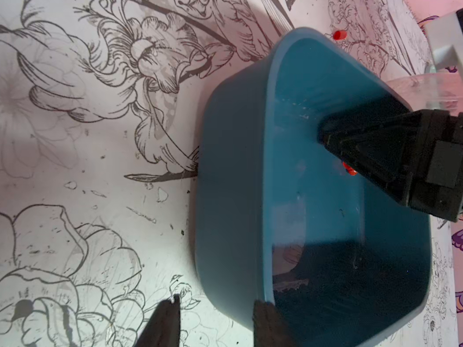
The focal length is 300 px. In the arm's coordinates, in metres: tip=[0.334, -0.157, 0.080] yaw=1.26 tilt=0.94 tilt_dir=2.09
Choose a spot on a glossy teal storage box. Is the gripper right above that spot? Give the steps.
Glossy teal storage box: at (281, 197)
Going straight down, the gripper lands at: (119, 278)
Error right in the picture ≈ 0.126 m
Error up in the picture ≈ 0.038 m
Picture right, in the arm's axes = (cos(yaw), sin(yaw)) = (cos(1.26), sin(1.26)) = (0.306, 0.952)
Picture up, in the arm's axes = (-sin(yaw), cos(yaw)) = (-0.952, 0.306)
Move = error right · picture right + error up · picture up = 0.126 · (0.306, 0.952) + 0.038 · (-0.952, 0.306) = (0.002, 0.132) m
Goal = tip + move = (0.334, -0.157) + (0.002, 0.132) = (0.336, -0.025) m
Length of the move = √(0.002² + 0.132²) = 0.132 m
Lined up (within 0.02 m)? 0.132 ≥ 0.02, so no
